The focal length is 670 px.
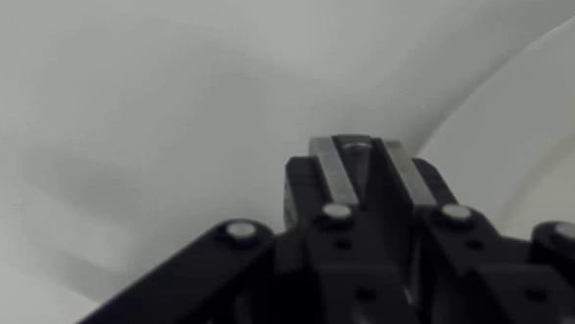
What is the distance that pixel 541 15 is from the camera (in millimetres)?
238

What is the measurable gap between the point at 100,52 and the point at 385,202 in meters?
0.149

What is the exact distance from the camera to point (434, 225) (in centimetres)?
12.8

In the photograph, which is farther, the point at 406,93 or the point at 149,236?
the point at 149,236

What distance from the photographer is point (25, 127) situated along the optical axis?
0.270 metres

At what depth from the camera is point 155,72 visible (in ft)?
0.843

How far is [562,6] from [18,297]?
0.255 metres

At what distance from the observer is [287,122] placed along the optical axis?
260 millimetres

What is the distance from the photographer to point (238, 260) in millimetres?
114

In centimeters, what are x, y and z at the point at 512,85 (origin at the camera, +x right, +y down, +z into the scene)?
(7.3, -2.6, 22.5)

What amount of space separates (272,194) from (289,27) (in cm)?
6.8

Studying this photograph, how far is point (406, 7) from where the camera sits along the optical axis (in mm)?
241

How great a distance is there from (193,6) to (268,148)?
6.3 cm

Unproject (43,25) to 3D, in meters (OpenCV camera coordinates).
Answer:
(-0.097, -0.054, 0.253)

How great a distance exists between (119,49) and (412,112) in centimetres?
11.5

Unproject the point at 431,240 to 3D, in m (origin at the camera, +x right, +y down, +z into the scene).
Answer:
(0.026, 0.014, 0.127)

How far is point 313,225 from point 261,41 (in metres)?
0.138

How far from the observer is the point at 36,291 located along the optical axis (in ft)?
0.979

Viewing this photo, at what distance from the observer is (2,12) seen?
253mm
